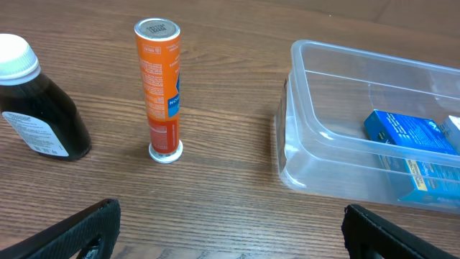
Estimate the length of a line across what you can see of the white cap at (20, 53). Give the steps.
Actual span ≈ 3.1 cm
Opposite edges: (20, 37), (20, 83)
Span in the image = 83 − 37 = 46 px
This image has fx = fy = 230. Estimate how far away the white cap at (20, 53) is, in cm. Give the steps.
Distance = focal length × actual span / span in the image = 230 × 3.1 / 46 = 15.5 cm
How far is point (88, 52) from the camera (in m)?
0.326
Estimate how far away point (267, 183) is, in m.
0.242
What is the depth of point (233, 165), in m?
0.250
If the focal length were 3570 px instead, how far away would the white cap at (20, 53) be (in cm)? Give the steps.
Distance = focal length × actual span / span in the image = 3570 × 3.1 / 46 = 240.6 cm
